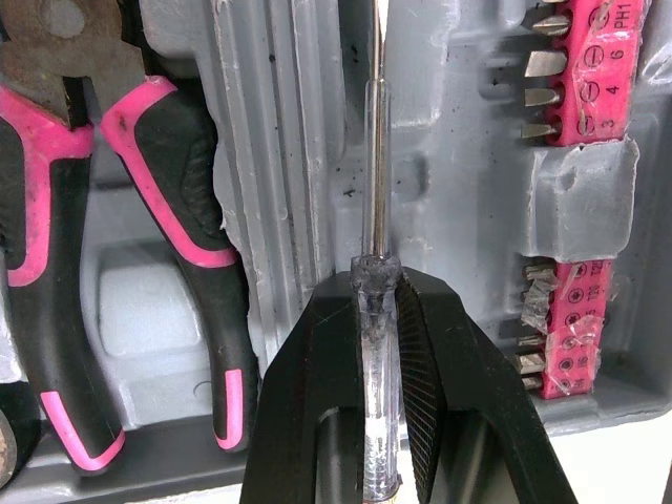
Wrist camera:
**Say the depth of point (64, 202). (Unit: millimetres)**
92

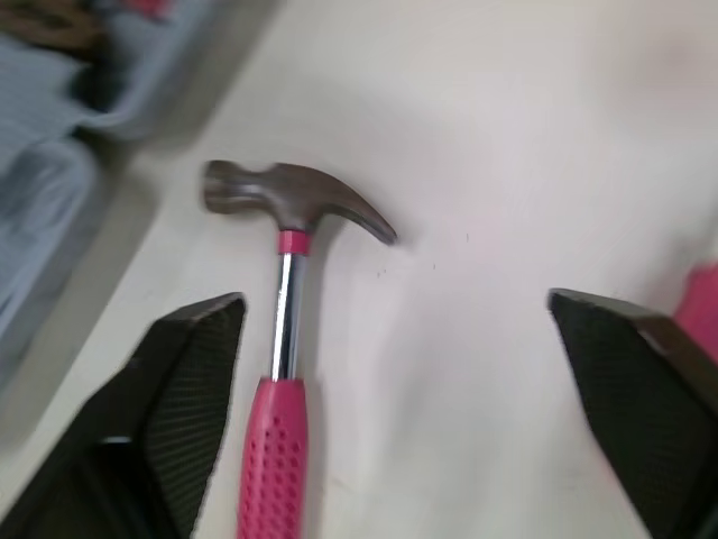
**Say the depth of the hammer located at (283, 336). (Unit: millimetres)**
155

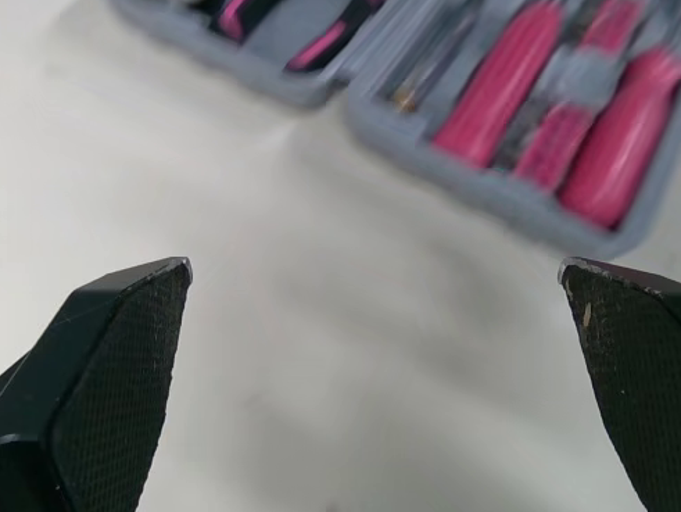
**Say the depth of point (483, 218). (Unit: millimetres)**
211

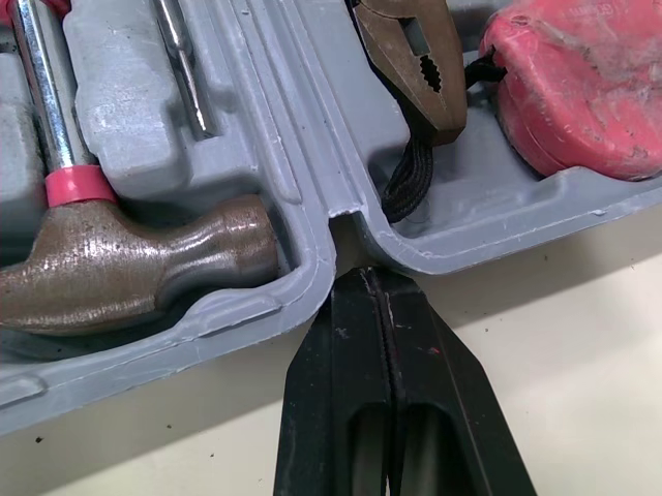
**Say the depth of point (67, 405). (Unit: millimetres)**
66

